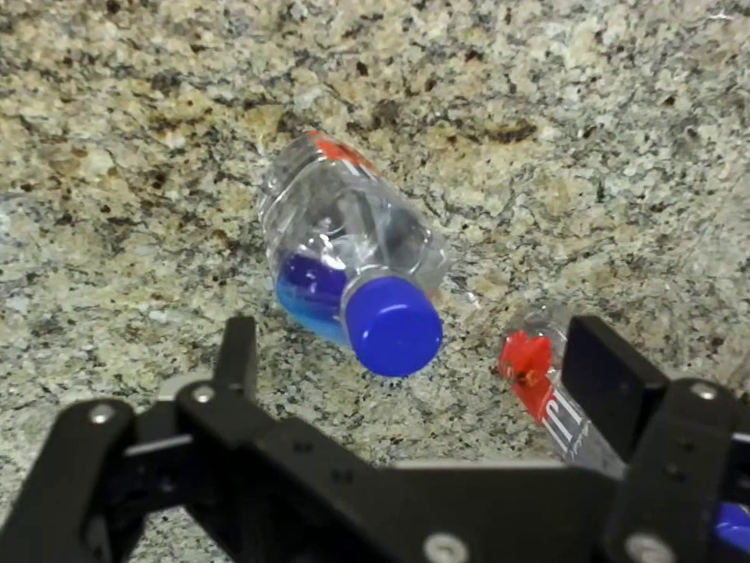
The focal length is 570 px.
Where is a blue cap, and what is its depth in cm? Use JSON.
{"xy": [393, 321], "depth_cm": 18.6}
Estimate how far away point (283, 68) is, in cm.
31.4
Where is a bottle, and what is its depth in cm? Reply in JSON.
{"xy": [355, 249], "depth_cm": 22.3}
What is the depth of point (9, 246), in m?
0.335
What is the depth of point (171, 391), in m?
0.389
